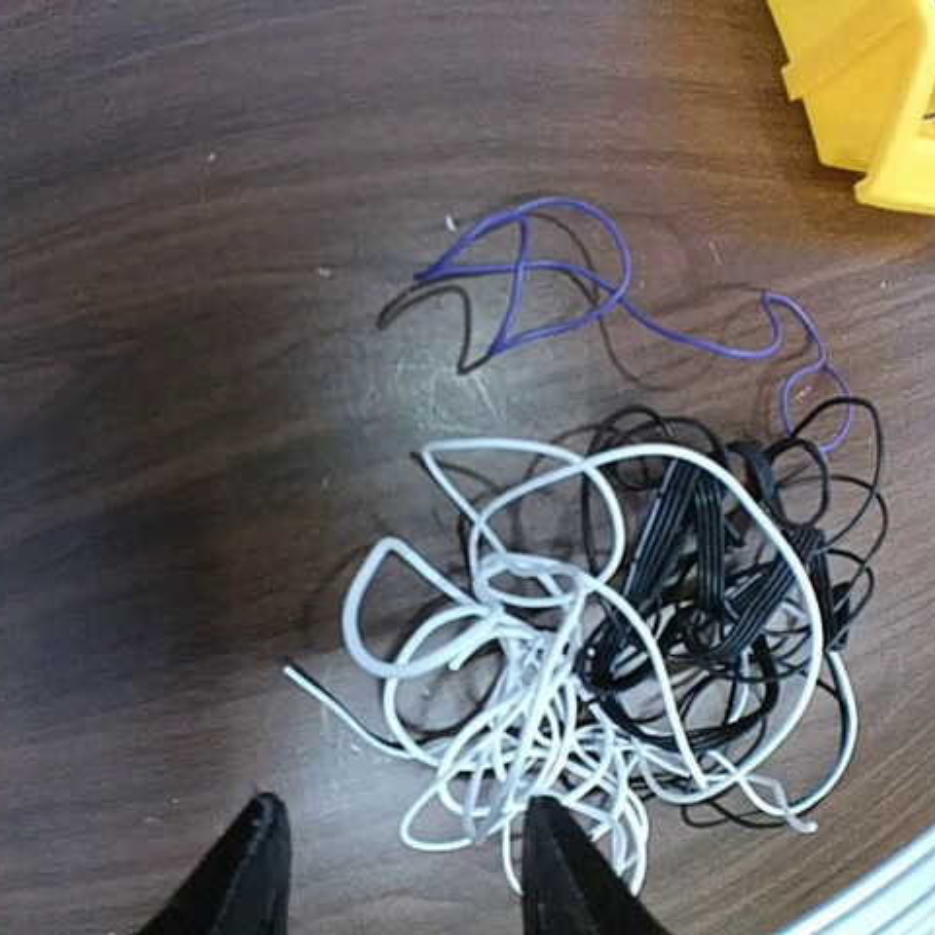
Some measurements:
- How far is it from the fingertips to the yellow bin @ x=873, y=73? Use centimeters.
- 25.0 centimeters, roughly.
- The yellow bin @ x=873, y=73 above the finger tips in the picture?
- Yes.
